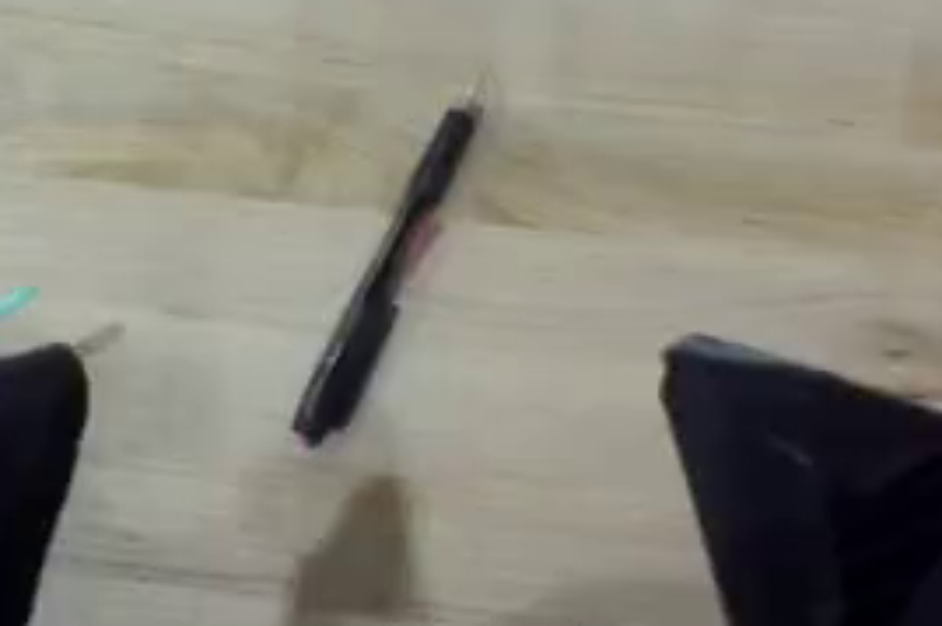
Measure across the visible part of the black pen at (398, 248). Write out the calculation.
Actual size ≈ 13.3 cm
Endpoints: (312, 441), (467, 96)
Size in pixels = sqrt((467 - 312)^2 + (441 - 96)^2) = 378 px
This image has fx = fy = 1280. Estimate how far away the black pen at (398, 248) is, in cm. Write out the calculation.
Distance from the camera = focal length * actual size / size in pixels = 1280 * 13.3 / 378 = 45.0 cm
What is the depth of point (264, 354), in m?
0.442
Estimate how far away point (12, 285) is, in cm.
45.4
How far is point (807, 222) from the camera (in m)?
0.443
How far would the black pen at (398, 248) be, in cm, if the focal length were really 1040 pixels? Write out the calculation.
Distance from the camera = focal length * actual size / size in pixels = 1040 * 13.3 / 378 = 36.6 cm
